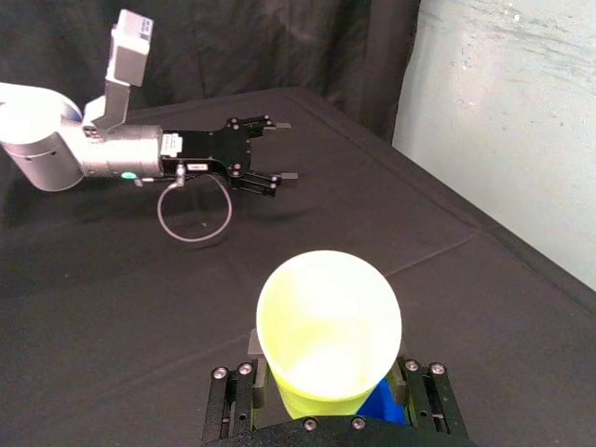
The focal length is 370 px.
Compute the depth of the surface at (23, 378) in camera coordinates. Answer: about 32.0 cm
Which one's nearer, the surface at (376, 239) or the surface at (187, 113)? Answer: the surface at (376, 239)
How long would a straight line from the surface at (23, 378) to the surface at (187, 113) be? Answer: about 56.8 cm
How far away does the surface at (238, 304) sit from the point where this was shot? Answer: about 38.7 cm
The surface at (101, 271) or the surface at (186, 107): which one is farther away from the camera? Answer: the surface at (186, 107)
